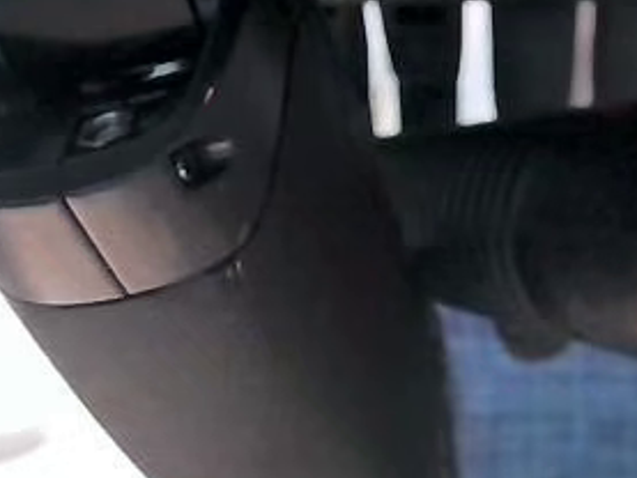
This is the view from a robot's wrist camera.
<question>Depth of the point at (385, 198) from the viewer? A rough figure will do.</question>
<answer>8 centimeters</answer>
<question>I want to know how far the point at (97, 178) is from the camera. A rough figure will do.</question>
<answer>6 centimeters</answer>
<question>Depth reading at the point at (410, 290)? A rough figure will do.</question>
<answer>8 centimeters</answer>
<question>What's the depth to the point at (14, 67)? A rough figure will do.</question>
<answer>6 centimeters</answer>
